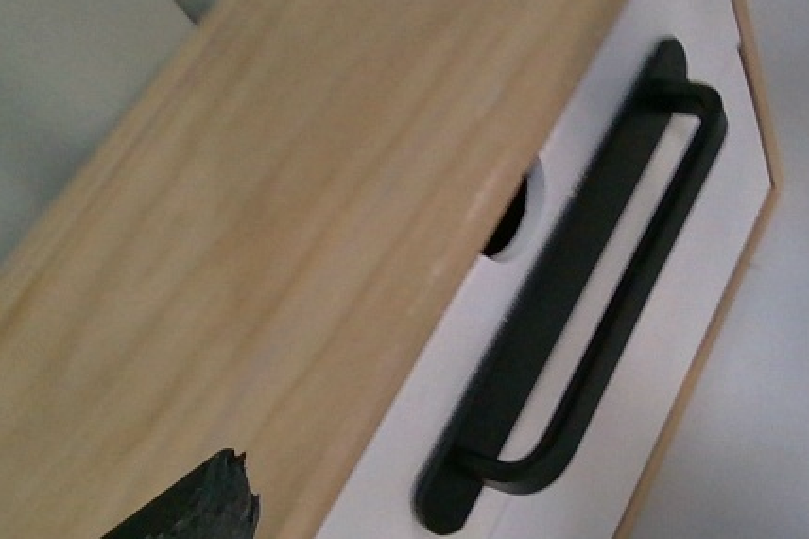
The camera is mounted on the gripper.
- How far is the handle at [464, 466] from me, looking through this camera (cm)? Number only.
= 23.2
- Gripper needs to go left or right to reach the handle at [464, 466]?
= left
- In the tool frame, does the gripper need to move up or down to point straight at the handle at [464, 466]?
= down
